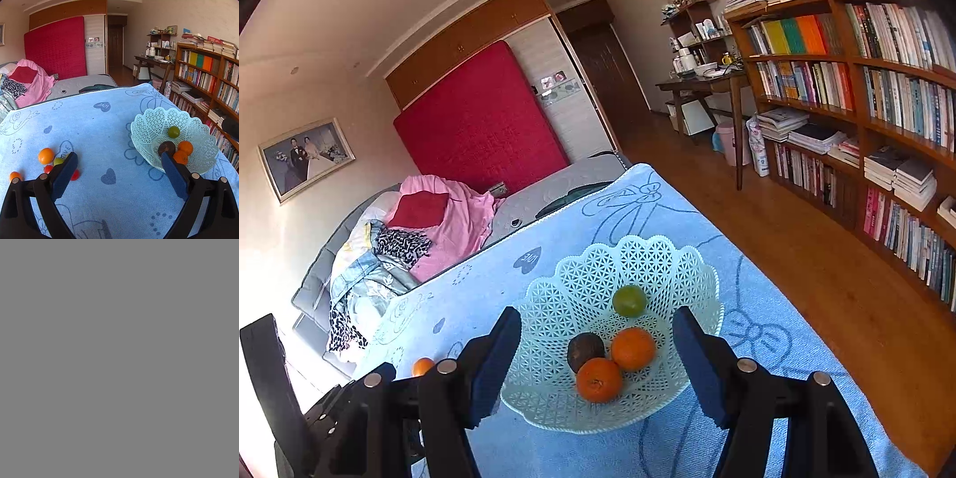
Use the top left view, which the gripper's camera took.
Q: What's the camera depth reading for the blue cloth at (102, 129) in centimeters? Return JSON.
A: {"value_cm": 32.6}
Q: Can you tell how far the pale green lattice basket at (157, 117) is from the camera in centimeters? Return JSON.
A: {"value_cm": 30.9}
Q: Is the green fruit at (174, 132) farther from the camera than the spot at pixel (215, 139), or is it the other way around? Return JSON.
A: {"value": "green fruit at (174, 132)"}
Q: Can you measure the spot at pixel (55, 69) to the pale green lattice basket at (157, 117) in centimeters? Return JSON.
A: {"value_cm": 308.3}
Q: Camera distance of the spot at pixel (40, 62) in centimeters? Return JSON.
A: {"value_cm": 221.1}
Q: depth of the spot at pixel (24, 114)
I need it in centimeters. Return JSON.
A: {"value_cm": 38.6}
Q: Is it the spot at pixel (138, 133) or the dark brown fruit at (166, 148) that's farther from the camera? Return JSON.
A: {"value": "spot at pixel (138, 133)"}
